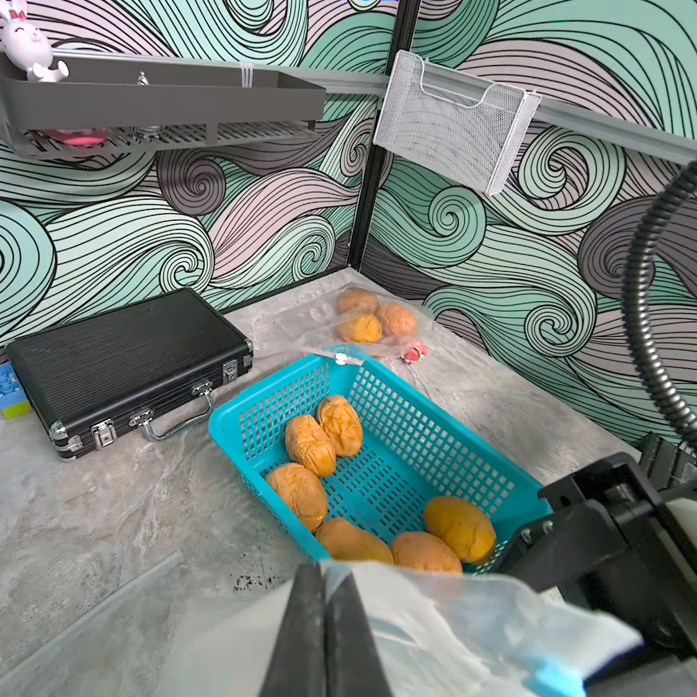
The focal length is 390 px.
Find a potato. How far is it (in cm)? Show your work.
Location: (456, 521)
Edge pixels: (445, 543), (477, 507)
Size in the image = sqrt((477 - 445)^2 + (543 - 507)^2) = 48 px
Physical size ≈ 5.6 cm
Distance from the camera = focal length * physical size / size in the image = 390 * 5.6 / 48 = 45.5 cm
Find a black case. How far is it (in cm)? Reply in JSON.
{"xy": [108, 371], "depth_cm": 54.7}
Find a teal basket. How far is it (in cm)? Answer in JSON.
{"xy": [421, 458], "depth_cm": 55.4}
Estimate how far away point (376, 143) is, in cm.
82.1
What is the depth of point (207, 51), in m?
0.562
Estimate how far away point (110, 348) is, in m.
0.580
